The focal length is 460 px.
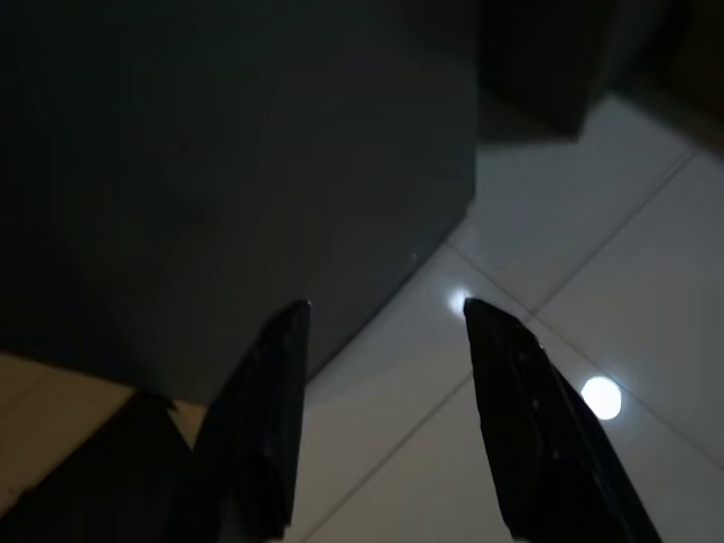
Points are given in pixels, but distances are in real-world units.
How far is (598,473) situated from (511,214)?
77.4 centimetres

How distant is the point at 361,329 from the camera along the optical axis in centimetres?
75.8

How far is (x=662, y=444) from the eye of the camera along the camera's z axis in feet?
1.988

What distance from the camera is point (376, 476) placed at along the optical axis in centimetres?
65.8

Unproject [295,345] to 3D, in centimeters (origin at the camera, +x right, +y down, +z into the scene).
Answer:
(-1.4, 1.6, 9.5)

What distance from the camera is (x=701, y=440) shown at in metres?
0.599

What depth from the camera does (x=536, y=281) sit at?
2.424 ft

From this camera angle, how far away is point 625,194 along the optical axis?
0.778 m

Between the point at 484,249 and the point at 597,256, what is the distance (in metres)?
0.177

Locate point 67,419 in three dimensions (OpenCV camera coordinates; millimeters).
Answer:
(-518, 267, 813)

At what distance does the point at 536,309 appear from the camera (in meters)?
0.718

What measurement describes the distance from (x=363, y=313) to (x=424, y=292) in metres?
0.115

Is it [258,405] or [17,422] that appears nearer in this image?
[258,405]

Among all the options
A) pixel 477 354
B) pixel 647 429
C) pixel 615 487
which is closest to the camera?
pixel 615 487

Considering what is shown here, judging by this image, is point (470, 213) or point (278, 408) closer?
point (278, 408)

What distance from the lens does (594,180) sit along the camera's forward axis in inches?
31.36

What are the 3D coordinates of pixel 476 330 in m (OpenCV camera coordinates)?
(0.026, 0.014, 0.105)

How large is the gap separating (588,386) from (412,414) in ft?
0.836

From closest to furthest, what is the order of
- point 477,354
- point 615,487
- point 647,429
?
1. point 615,487
2. point 477,354
3. point 647,429

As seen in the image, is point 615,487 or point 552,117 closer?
point 615,487

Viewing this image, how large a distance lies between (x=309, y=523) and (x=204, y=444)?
66.7cm

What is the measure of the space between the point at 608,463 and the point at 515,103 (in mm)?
918

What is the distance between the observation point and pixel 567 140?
0.833m
